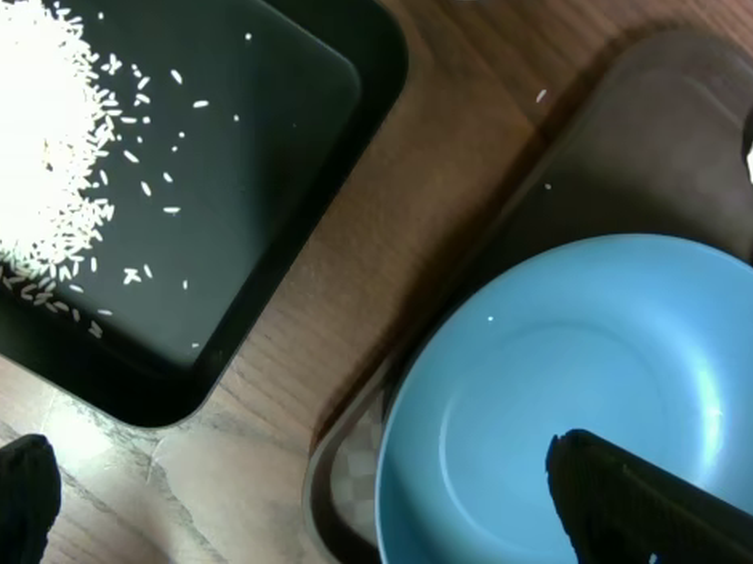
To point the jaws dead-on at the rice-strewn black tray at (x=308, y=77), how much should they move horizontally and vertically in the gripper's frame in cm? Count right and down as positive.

[+0.4, -5.0]

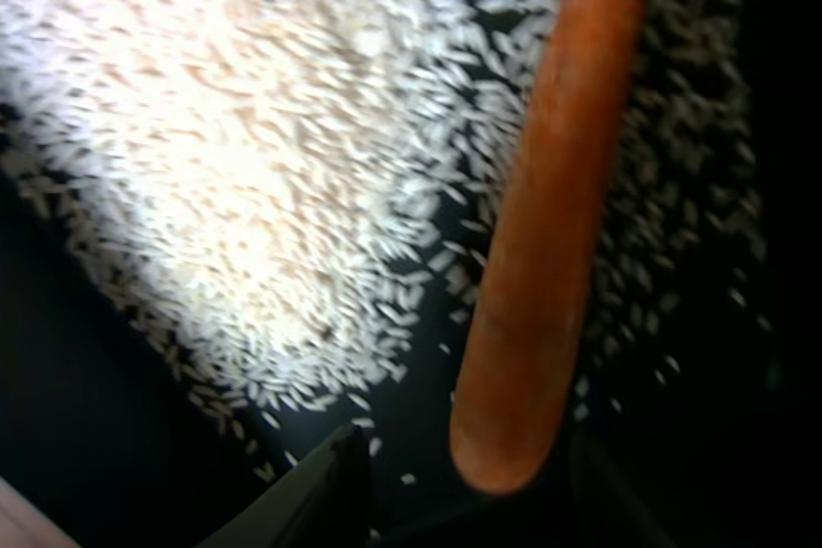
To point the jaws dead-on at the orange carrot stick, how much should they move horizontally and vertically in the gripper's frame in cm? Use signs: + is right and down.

[+2.8, -6.9]

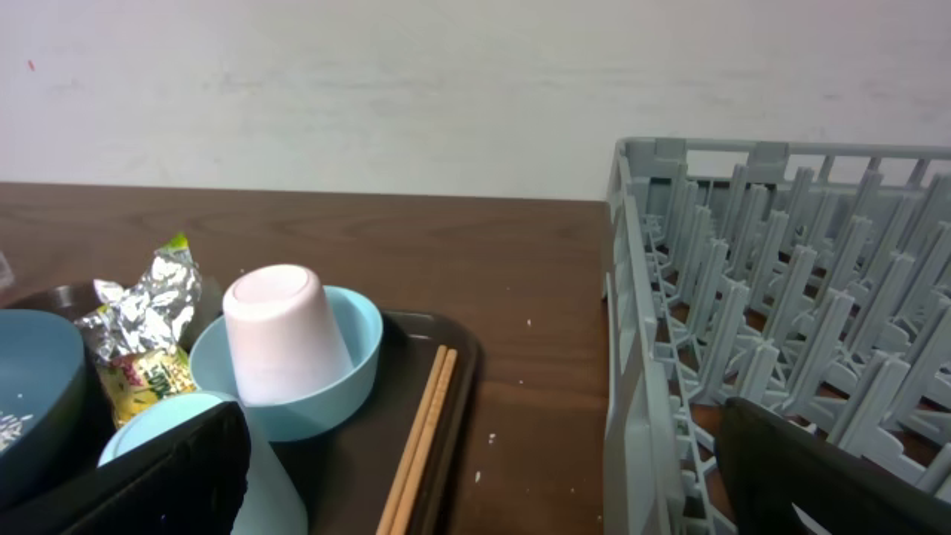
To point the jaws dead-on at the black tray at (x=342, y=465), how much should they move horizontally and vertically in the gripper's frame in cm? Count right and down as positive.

[-7.7, +15.4]

